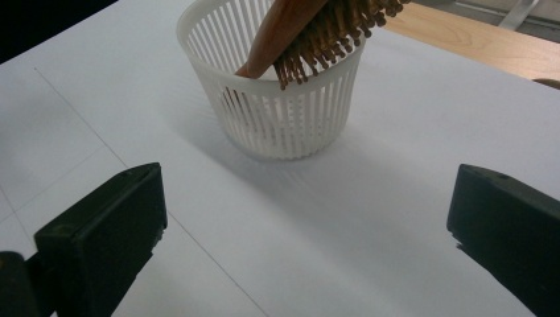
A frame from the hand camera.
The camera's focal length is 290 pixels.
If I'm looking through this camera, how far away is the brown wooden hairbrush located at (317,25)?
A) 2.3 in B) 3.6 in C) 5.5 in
C
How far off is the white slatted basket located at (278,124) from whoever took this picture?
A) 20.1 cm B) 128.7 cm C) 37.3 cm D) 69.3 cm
A
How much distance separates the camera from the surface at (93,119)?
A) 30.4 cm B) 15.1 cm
A
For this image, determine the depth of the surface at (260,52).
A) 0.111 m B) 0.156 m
B
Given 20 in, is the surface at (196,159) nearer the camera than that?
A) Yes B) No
A
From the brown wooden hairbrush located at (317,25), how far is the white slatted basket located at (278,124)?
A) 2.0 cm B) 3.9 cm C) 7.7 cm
C
